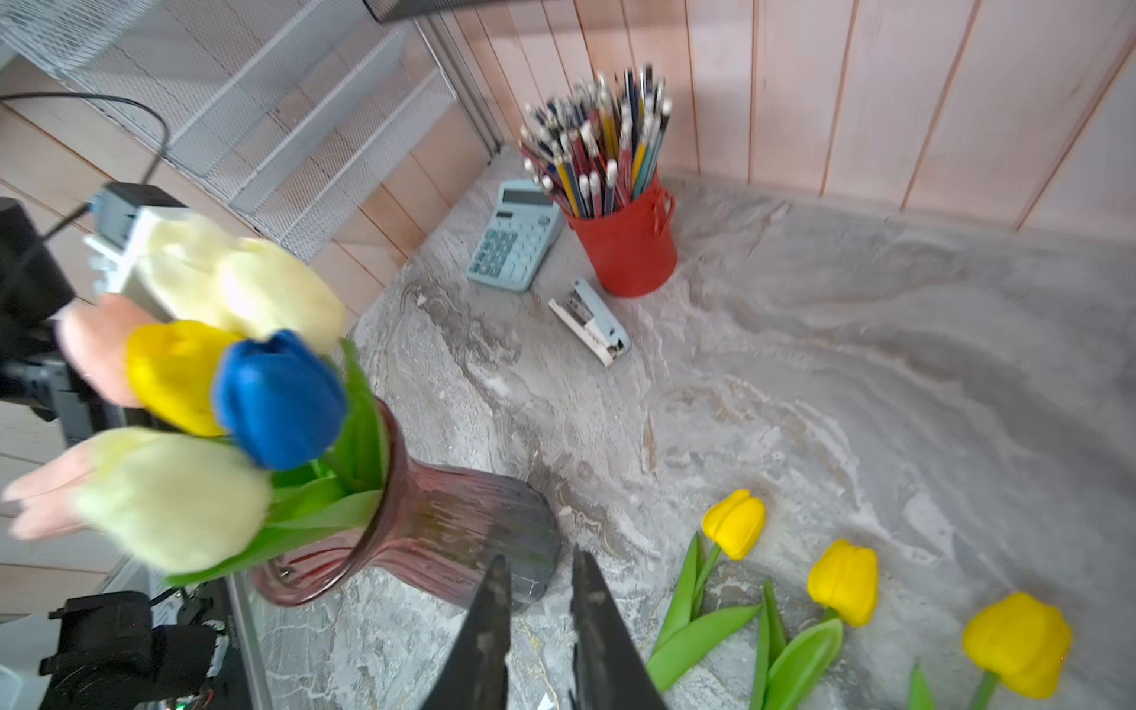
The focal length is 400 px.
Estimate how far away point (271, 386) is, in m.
0.111
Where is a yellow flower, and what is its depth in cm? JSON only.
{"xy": [846, 573], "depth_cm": 24.2}
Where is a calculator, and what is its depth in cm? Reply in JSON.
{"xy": [526, 223], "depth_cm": 55.6}
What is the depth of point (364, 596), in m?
0.418
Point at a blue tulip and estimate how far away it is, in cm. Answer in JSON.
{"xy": [278, 393], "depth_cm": 11.2}
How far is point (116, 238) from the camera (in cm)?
22.6
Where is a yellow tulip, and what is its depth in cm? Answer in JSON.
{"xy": [731, 523], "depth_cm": 27.8}
